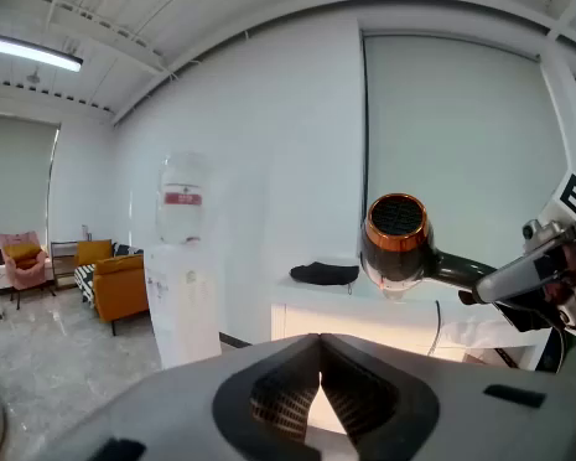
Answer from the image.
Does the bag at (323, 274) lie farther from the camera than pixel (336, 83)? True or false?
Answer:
false
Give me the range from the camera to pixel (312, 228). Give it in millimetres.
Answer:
1027 millimetres
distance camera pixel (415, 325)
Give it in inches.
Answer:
15 inches
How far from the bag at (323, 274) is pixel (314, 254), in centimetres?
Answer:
29 centimetres
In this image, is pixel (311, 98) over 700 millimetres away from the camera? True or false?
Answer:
true
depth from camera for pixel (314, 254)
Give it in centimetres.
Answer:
102 centimetres
